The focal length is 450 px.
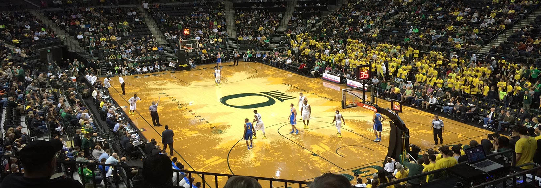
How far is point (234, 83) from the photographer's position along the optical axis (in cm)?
2994

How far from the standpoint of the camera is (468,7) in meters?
31.1

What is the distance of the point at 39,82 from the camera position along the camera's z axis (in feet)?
74.6

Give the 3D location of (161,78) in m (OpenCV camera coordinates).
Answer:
(-7.98, -1.12, 32.69)

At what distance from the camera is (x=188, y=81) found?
31.2 m

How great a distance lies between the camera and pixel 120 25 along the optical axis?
131 feet

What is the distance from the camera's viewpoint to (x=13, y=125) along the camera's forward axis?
580 inches

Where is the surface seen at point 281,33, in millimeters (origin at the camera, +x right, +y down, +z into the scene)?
(1103, -5874, 43529)

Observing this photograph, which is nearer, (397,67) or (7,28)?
(397,67)

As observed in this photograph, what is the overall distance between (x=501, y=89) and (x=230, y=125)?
12.6 meters

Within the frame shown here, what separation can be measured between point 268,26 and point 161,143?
27.8m

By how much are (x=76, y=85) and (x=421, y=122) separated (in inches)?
747

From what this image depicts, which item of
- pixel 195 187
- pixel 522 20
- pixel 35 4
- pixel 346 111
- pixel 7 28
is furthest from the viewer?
pixel 35 4

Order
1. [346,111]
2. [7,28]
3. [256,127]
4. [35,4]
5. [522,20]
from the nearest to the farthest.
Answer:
1. [256,127]
2. [346,111]
3. [522,20]
4. [7,28]
5. [35,4]

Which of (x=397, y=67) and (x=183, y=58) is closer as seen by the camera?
(x=397, y=67)

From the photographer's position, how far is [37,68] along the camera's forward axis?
27710 millimetres

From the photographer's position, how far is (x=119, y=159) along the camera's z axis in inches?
584

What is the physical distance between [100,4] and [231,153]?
107ft

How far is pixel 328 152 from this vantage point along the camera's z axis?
16448 millimetres

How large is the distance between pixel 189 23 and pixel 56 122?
1123 inches

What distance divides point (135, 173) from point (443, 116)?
597 inches

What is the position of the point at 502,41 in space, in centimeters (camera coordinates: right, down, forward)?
(1396, -315, 2692)
